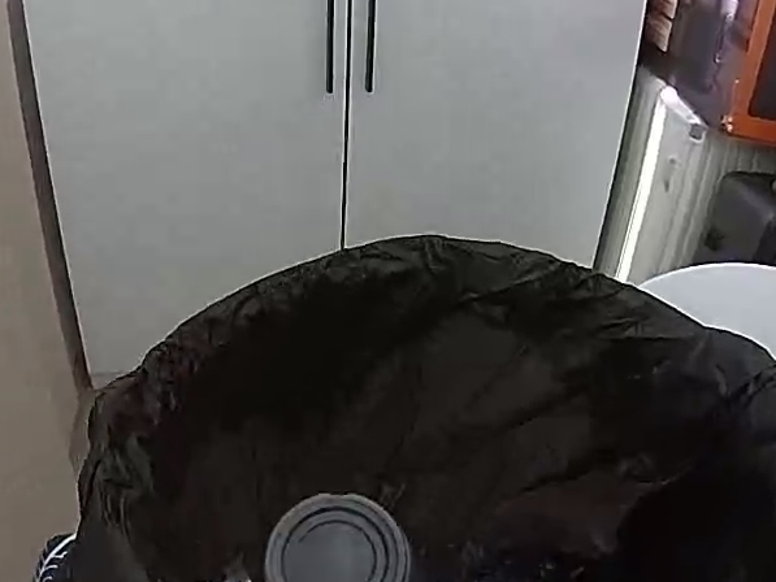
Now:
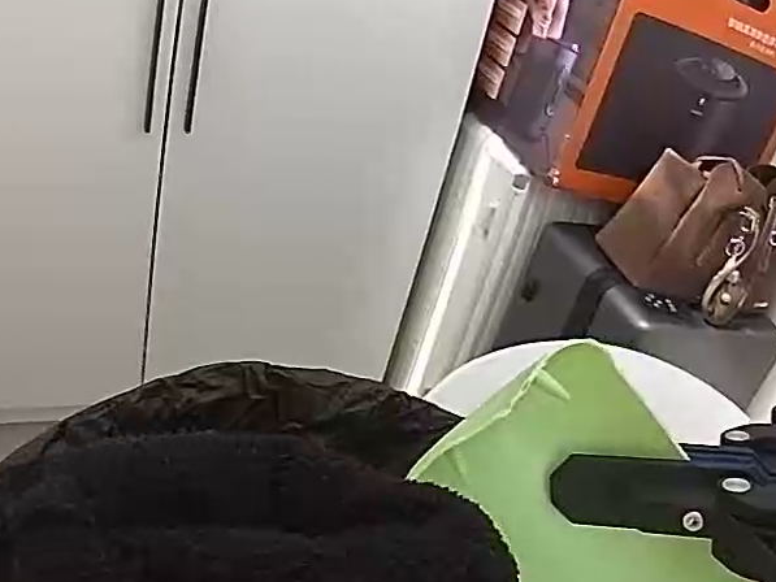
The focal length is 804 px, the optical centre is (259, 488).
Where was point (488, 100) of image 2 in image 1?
[658, 52]
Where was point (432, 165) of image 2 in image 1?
[610, 122]
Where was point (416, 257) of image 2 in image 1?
[603, 211]
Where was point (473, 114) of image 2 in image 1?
[646, 67]
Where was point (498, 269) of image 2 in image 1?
[682, 220]
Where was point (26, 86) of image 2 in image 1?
[207, 51]
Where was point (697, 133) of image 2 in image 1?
out of view
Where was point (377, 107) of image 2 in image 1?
[552, 61]
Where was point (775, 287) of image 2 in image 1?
out of view
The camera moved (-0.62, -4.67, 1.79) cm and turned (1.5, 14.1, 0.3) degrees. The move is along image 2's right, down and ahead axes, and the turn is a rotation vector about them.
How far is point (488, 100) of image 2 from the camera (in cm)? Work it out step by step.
Same point in image 1: (658, 52)
Lens distortion: too large to triangulate
Depth by eye ≈ 119.9 cm
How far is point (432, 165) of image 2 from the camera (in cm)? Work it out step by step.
Same point in image 1: (610, 122)
Lens distortion: too large to triangulate
Depth by eye ≈ 129.2 cm
